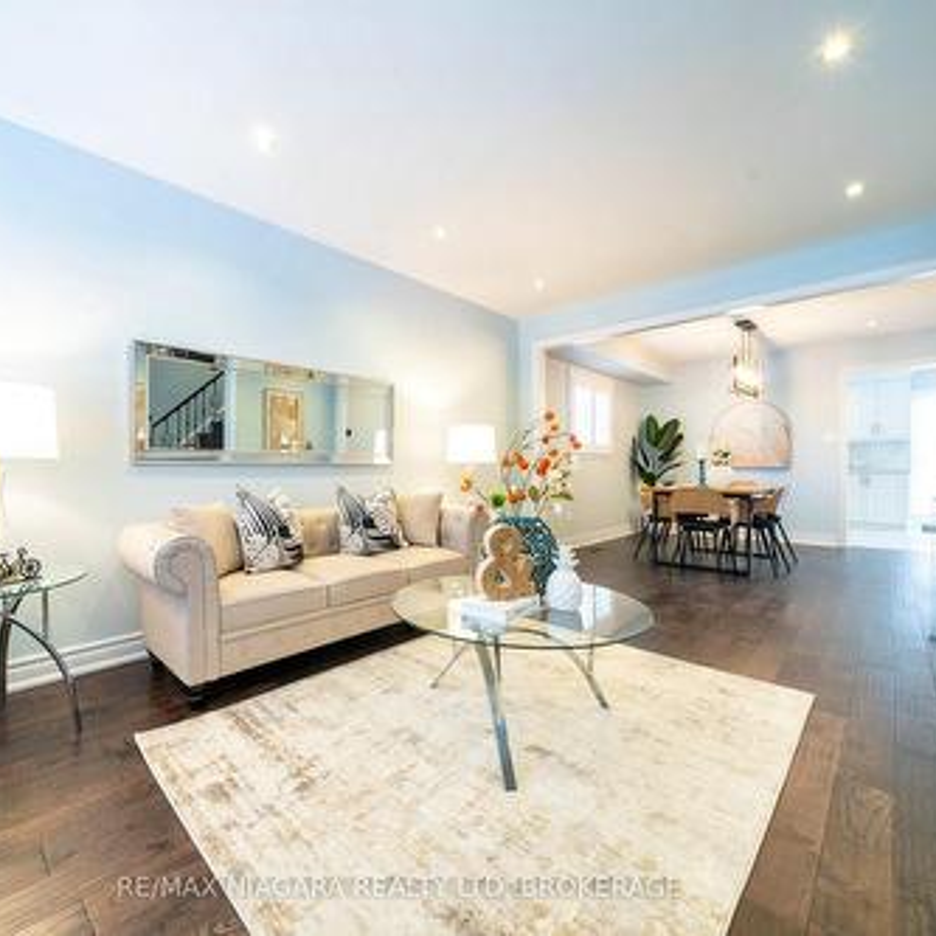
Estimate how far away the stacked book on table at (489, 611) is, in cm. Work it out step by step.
Endpoints: (449, 608), (539, 608)
Actual span ≈ 33.9 cm
Apparent span = 539 - 449 = 90 px
Focal length ≈ 490 px
Depth = focal length · actual span / apparent span = 490 · 33.9 / 90 = 184.6 cm
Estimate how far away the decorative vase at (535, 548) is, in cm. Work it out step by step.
Endpoints: (504, 516), (544, 592)
Actual span ≈ 36.1 cm
Apparent span = √((544 - 504)² + (592 - 516)²) = 86 px
Depth = focal length · actual span / apparent span = 490 · 36.1 / 86 = 205.7 cm
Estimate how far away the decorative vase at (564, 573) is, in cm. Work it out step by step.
Endpoints: (570, 546), (560, 611)
Actual span ≈ 26.0 cm
Apparent span = √((570 - 560)² + (611 - 546)²) = 66 px
Depth = focal length · actual span / apparent span = 490 · 26.0 / 66 = 193.0 cm
